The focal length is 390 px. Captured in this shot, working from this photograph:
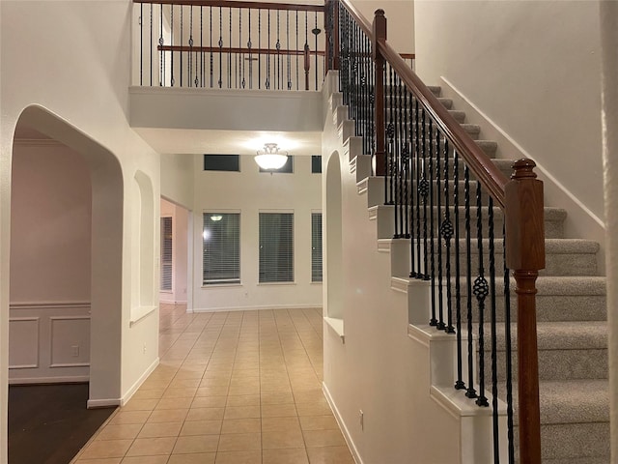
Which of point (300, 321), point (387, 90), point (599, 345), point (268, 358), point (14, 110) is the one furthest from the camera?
point (300, 321)

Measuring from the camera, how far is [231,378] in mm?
4781

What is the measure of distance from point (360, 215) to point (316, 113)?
2058 mm

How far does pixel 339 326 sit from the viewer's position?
12.0 feet

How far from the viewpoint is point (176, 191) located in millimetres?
7801

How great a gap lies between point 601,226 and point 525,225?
5.60 feet

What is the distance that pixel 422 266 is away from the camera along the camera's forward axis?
6.64ft

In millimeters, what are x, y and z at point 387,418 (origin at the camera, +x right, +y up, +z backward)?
(437, -1031, -2184)

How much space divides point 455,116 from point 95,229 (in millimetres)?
3690

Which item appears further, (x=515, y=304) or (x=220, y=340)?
(x=220, y=340)

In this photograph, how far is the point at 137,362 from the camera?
4.48 m

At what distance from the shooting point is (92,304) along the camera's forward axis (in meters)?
3.92

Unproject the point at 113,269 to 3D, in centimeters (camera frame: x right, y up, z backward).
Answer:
(-196, -37, -395)

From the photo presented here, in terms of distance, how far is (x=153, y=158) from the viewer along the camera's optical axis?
514 cm

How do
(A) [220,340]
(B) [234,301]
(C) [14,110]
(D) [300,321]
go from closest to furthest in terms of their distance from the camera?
(C) [14,110] < (A) [220,340] < (D) [300,321] < (B) [234,301]

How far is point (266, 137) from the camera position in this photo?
15.2 ft

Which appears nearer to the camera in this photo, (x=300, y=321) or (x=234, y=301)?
(x=300, y=321)

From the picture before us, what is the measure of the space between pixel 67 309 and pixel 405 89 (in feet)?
15.0

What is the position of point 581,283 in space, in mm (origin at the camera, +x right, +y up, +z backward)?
(1418, -269, -2047)

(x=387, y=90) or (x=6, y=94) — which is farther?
(x=387, y=90)

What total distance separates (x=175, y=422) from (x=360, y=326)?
6.80ft

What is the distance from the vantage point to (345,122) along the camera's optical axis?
10.3ft

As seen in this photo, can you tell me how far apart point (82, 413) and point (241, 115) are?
3.37m
